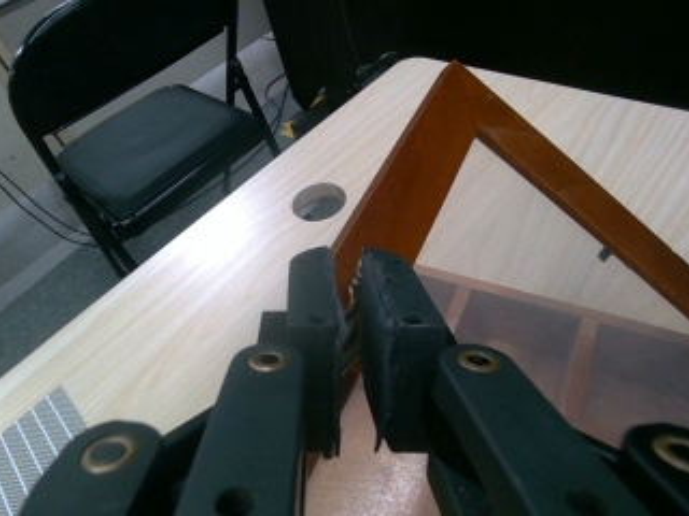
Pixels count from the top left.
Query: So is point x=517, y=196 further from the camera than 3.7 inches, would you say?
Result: Yes.
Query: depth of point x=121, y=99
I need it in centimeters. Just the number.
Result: 135.7
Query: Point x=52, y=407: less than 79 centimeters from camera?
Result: Yes.
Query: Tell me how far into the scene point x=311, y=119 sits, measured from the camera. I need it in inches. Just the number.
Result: 60.9
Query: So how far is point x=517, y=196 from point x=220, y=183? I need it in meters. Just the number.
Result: 1.418
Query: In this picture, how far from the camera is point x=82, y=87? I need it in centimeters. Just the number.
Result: 70.5
